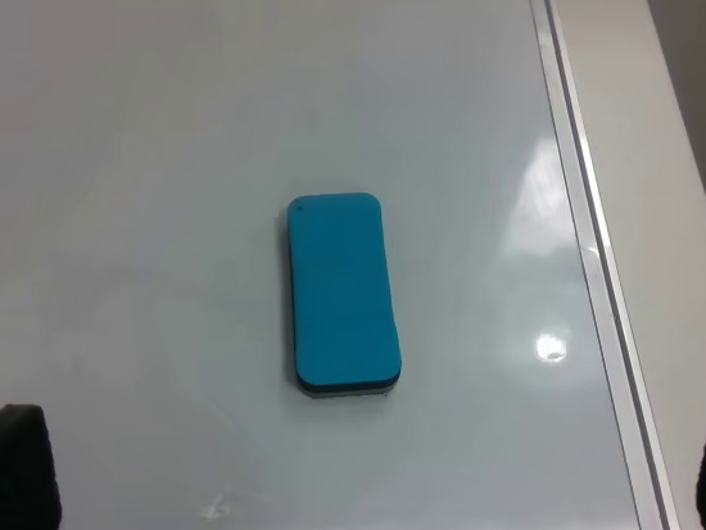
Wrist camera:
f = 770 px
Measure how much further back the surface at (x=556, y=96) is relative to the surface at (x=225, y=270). 9.5 cm
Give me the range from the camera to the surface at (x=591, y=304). 43.5 cm
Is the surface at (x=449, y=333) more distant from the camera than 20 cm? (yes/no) yes
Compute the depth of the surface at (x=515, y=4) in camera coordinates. 55.7 cm
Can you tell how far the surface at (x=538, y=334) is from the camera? 41.8 cm
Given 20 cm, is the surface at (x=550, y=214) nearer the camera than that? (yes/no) no
